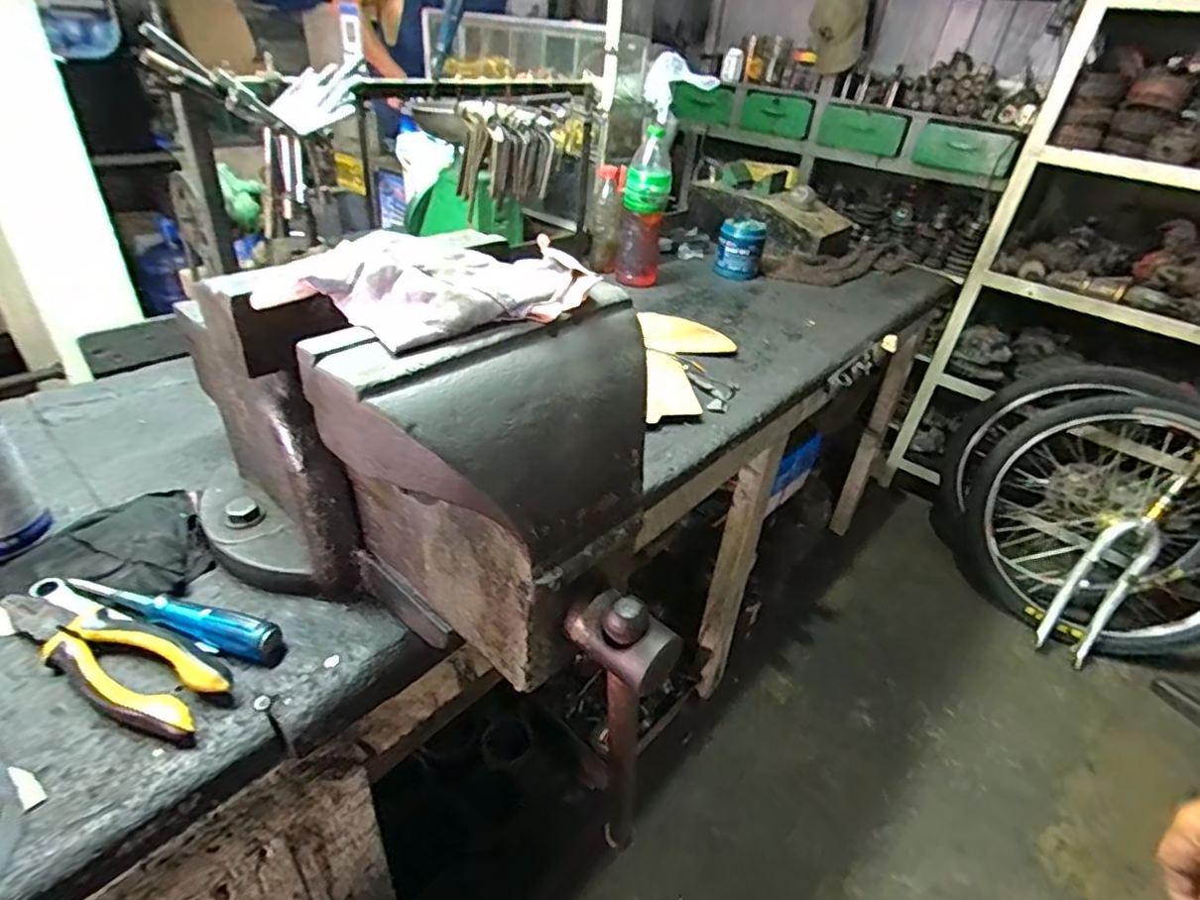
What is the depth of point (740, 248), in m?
1.22
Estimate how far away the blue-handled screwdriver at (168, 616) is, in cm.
45.9
